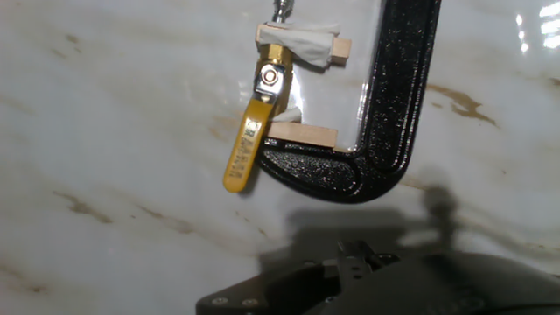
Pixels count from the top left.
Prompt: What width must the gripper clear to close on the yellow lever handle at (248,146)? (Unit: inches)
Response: 0.6 in

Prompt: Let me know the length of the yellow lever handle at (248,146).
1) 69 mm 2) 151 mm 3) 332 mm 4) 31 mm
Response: 1

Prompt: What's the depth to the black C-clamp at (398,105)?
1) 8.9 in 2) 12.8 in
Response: 2

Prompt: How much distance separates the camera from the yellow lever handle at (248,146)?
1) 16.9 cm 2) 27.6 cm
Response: 2

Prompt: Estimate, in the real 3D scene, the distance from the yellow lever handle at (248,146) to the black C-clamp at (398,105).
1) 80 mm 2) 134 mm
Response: 2

